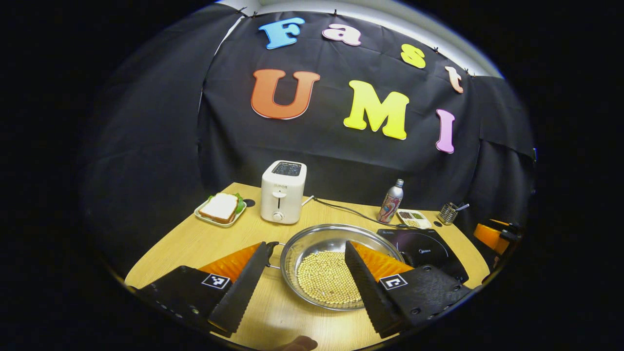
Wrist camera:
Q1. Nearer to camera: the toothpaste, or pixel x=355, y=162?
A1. toothpaste not found

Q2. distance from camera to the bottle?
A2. 478 mm

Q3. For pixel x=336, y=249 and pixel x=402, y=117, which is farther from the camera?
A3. pixel x=402, y=117

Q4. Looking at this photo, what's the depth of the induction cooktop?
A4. 316 mm

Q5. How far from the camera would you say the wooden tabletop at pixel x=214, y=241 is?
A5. 306 mm

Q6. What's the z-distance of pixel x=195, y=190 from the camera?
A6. 629 mm

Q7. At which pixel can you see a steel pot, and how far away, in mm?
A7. x=317, y=239, 349 mm

